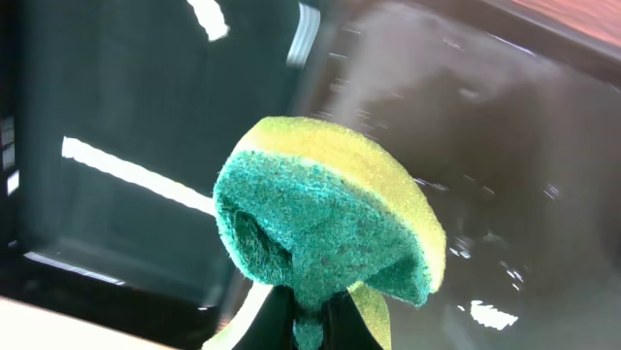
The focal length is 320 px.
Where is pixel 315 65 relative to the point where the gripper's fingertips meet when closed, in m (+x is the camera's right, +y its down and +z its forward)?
(0.004, -0.100, 0.093)

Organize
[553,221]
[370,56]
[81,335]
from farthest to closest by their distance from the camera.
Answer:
[81,335], [553,221], [370,56]

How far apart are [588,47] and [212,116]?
0.22m

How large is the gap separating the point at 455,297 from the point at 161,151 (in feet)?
0.82

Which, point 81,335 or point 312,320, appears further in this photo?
point 81,335

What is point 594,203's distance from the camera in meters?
0.21

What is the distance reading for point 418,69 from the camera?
0.19 meters

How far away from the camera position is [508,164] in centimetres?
20.6

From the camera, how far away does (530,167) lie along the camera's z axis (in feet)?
0.68

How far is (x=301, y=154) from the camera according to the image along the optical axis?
0.07m

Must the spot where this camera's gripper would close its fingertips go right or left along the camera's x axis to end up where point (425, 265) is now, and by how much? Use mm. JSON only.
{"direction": "right", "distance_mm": 29}

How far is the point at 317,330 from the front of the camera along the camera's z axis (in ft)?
0.27

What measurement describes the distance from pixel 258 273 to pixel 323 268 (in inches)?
0.78

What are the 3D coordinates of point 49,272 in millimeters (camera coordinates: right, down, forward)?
(-209, 77, 249)

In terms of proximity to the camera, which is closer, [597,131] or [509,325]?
[597,131]

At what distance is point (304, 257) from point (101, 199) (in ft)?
0.71

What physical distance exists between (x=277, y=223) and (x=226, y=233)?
0.051ft

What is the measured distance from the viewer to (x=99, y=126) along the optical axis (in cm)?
21.1

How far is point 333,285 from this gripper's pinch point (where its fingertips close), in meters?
0.02

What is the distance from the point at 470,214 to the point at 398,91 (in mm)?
103

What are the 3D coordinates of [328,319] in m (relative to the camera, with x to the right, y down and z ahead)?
(0.004, 0.031, 0.067)

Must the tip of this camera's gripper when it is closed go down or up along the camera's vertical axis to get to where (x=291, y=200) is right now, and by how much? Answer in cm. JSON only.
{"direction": "up", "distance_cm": 2.8}

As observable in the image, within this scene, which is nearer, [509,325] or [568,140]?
[568,140]

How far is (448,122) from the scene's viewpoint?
0.20 meters

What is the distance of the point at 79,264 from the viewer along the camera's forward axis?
258 millimetres

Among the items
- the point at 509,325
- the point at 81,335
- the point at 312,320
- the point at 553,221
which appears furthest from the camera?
the point at 81,335

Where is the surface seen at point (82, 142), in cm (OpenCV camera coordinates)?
(-15.8, -2.3, 21.6)
